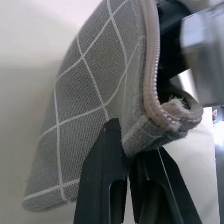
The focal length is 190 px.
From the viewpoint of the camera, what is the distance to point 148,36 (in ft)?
0.24

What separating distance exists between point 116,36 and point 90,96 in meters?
0.04

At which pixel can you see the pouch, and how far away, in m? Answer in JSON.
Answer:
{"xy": [95, 92], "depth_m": 0.117}

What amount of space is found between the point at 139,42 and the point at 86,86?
56 millimetres

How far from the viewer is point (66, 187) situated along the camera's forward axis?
0.313 ft

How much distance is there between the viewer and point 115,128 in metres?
0.07

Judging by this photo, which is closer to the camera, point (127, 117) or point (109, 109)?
point (127, 117)

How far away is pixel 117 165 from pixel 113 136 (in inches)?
0.53

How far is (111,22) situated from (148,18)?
0.04 metres

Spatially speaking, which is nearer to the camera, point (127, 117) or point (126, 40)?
point (127, 117)

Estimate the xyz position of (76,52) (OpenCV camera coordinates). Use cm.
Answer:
(-2.6, -4.4, 13.5)

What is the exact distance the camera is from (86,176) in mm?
60

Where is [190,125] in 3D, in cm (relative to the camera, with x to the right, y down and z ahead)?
(2.6, 0.4, 6.2)

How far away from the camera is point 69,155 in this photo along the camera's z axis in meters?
0.11

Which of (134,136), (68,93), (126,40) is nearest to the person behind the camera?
(134,136)

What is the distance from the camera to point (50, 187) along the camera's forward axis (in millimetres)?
102

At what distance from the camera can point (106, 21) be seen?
0.12 metres

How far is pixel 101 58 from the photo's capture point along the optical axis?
4.65 inches
